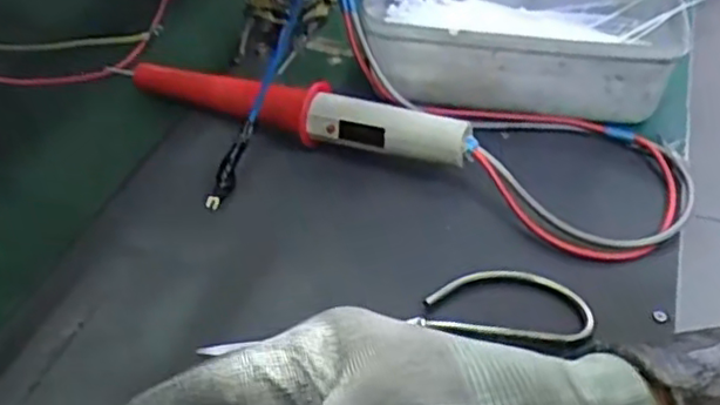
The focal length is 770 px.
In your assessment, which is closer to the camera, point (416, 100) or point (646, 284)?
point (646, 284)

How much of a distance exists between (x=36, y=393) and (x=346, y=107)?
246 millimetres

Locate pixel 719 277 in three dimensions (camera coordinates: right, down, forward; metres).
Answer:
(0.664, 0.139, 1.422)

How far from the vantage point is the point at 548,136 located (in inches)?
21.05

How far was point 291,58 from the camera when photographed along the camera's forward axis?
0.610m

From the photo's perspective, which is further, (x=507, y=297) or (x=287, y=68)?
(x=287, y=68)

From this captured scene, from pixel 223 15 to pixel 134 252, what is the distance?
0.409 metres

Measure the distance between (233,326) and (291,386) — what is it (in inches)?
7.54

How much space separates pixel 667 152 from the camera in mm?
515

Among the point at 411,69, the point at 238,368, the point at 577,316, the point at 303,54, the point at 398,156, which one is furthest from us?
the point at 303,54

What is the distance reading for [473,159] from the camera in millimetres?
472

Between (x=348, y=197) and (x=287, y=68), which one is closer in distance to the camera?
(x=348, y=197)

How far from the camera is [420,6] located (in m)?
0.647

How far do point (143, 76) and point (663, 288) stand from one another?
1.255ft

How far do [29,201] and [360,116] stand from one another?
0.723 feet

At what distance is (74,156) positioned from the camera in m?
0.511

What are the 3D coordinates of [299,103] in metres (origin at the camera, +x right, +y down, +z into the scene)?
(-0.040, -0.064, 0.502)

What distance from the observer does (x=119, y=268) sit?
44.1 cm

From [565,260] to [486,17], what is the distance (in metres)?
0.284

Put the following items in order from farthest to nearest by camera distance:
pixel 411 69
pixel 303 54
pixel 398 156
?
pixel 303 54
pixel 411 69
pixel 398 156

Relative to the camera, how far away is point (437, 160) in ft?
1.572

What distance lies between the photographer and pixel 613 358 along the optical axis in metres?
0.255

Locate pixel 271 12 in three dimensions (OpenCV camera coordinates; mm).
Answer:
(-69, -148, 596)
